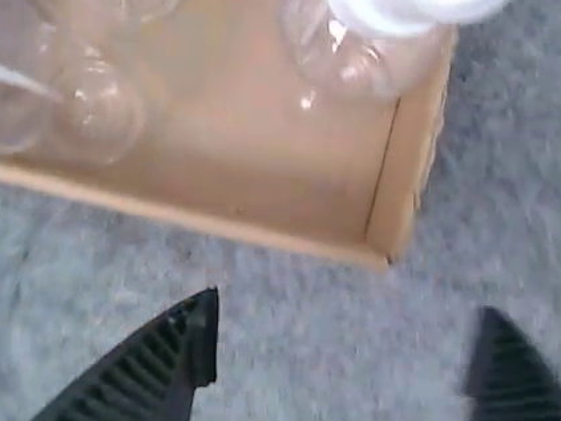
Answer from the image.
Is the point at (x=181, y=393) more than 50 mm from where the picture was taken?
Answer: Yes.
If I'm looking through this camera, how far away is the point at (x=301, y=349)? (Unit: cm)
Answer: 23.2
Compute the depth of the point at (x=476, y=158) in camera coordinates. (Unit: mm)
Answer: 229
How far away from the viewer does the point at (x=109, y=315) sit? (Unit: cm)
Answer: 23.3
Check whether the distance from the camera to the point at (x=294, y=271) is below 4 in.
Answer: No.
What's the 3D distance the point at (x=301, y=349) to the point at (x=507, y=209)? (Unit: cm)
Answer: 9.6
